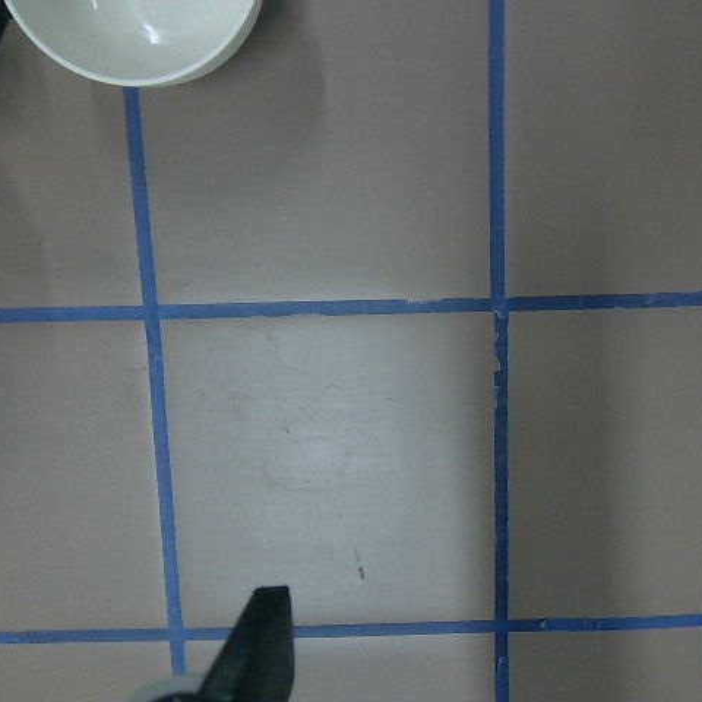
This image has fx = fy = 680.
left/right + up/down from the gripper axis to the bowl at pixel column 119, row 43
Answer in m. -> 0.219 to the left / 0.222 up
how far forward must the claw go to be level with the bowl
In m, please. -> 0.292
